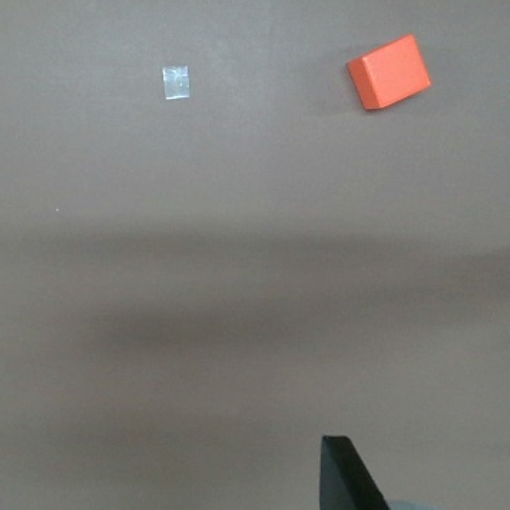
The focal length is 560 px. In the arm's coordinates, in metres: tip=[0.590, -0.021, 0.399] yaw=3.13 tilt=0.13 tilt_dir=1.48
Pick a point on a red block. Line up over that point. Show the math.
Red block: pixel (391, 73)
Where the gripper would land: (187, 213)
Error right in the image: about 0.185 m
Error up in the image: about 0.130 m
Image right, in the arm's axes = (cos(yaw), sin(yaw)) = (cos(3.13), sin(3.13)) = (-1.000, 0.012)
Image up, in the arm's axes = (-sin(yaw), cos(yaw)) = (-0.012, -1.000)
Move = error right * image right + error up * image up = 0.185 * (-1.000, 0.012) + 0.130 * (-0.012, -1.000) = (-0.187, -0.128) m
New position = tip + move = (0.590, -0.021) + (-0.187, -0.128) = (0.403, -0.149) m
Distance to move = sqrt((-0.187)^2 + (-0.128)^2) = 0.227 m
Already lined up (within 0.02 m)? 0.227 >= 0.02, so no
